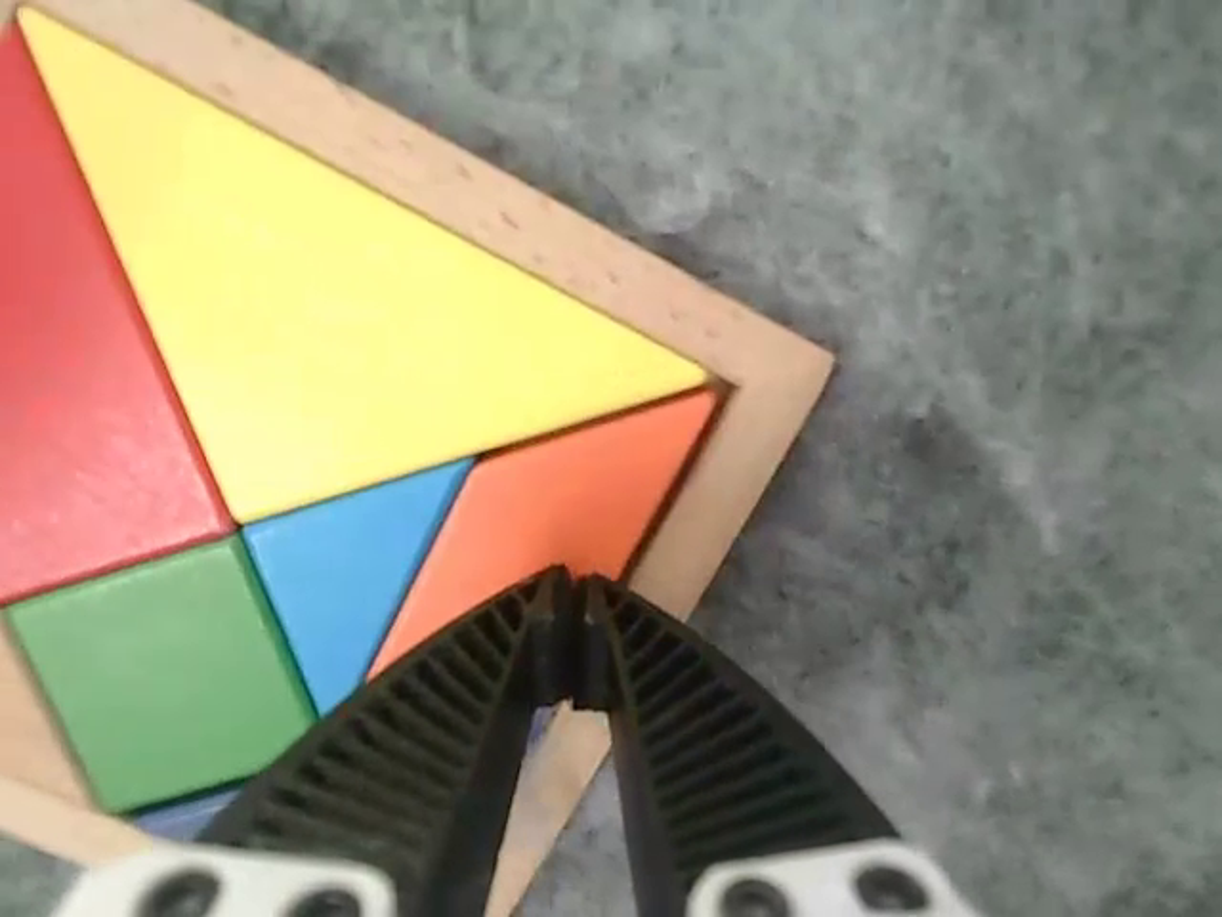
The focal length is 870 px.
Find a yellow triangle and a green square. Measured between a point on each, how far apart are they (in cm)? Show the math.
Yellow triangle: at (342, 323), depth ≈ 12.1 cm
Green square: at (153, 690), depth ≈ 13.4 cm
Offset in the image plane ≈ 6.3 cm
Depth offset = 13.4 - 12.1 = 1.3 cm
Straight-line distance = sqrt(offset in the image plane^2 + depth offset^2) = sqrt(6.3^2 + 1.3^2) = 6.4 cm
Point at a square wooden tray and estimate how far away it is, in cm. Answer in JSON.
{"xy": [755, 447], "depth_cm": 12.4}
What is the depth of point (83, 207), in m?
0.116
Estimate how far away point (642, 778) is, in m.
0.088
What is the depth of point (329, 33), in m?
0.118
